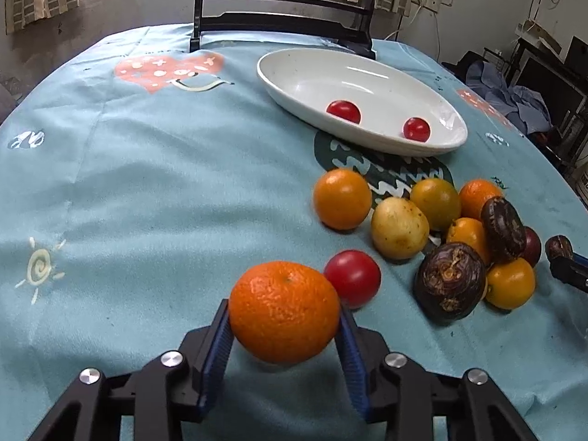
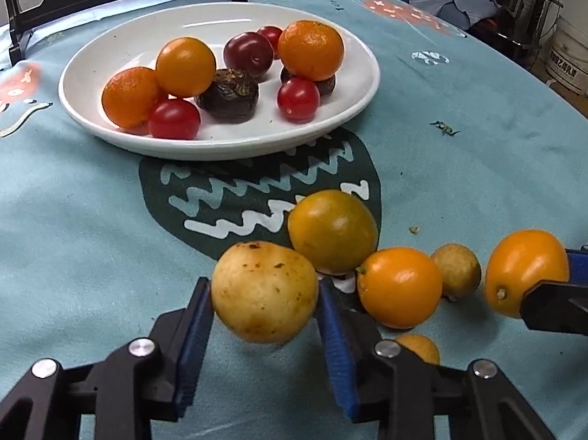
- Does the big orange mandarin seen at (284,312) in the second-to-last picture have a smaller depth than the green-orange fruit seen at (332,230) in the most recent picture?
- yep
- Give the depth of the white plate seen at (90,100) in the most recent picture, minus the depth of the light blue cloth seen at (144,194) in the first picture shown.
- 2 inches
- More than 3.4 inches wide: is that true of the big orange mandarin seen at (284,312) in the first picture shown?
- nope
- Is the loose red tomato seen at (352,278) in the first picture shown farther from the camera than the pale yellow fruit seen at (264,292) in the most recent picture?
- yep
